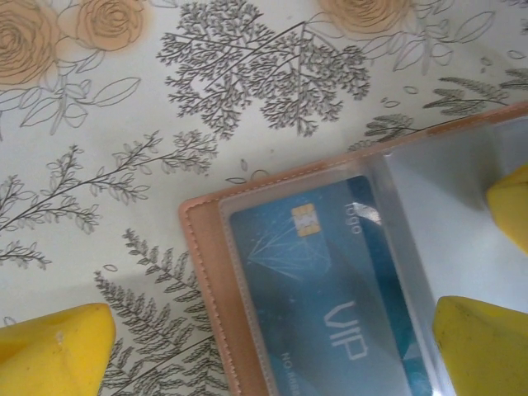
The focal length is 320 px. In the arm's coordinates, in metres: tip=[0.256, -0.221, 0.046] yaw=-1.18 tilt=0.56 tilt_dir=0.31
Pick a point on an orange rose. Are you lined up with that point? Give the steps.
Orange rose: at (28, 24)
Where the gripper would land: (268, 298)
Error right in the picture ≈ -0.097 m
Error up in the picture ≈ 0.110 m
Picture right, in the arm's axes = (cos(yaw), sin(yaw)) = (cos(-1.18), sin(-1.18)) = (0.381, -0.925)
Picture up, in the arm's axes = (-sin(yaw), cos(yaw)) = (0.925, 0.381)
Move = error right × picture right + error up × picture up = -0.097 × (0.381, -0.925) + 0.110 × (0.925, 0.381) = (0.065, 0.132) m
New position = tip + move = (0.256, -0.221) + (0.065, 0.132) = (0.321, -0.089) m
Length of the move = √(0.065² + 0.132²) = 0.147 m
Lined up (within 0.02 m)? 0.147 ≥ 0.02, so no
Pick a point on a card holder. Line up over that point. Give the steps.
Card holder: at (206, 216)
Where the gripper would land: (268, 298)
Error right in the picture ≈ -0.024 m
Error up in the picture ≈ 0.031 m
Picture right, in the arm's axes = (cos(yaw), sin(yaw)) = (cos(-1.18), sin(-1.18)) = (0.381, -0.925)
Picture up, in the arm's axes = (-sin(yaw), cos(yaw)) = (0.925, 0.381)
Move = error right × picture right + error up × picture up = -0.024 × (0.381, -0.925) + 0.031 × (0.925, 0.381) = (0.020, 0.034) m
New position = tip + move = (0.256, -0.221) + (0.020, 0.034) = (0.276, -0.187) m
Length of the move = √(0.020² + 0.034²) = 0.039 m
Lined up already (within 0.02 m)? 0.039 ≥ 0.02, so no
